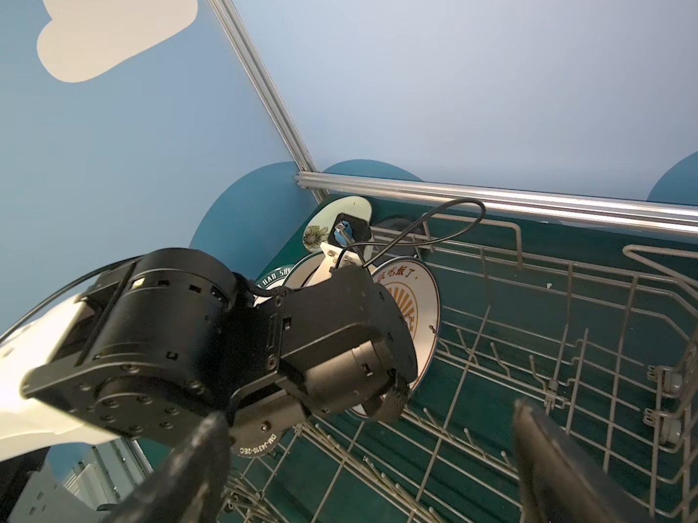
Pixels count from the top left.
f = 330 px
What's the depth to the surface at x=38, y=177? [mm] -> 571 mm.
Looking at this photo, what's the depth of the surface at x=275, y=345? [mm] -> 184 mm.
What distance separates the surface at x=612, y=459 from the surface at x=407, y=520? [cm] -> 24.6 cm.
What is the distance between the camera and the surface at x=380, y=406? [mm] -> 204 mm.
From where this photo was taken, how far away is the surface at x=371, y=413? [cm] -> 21.0 cm.
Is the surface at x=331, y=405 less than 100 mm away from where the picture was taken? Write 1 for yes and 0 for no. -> 0
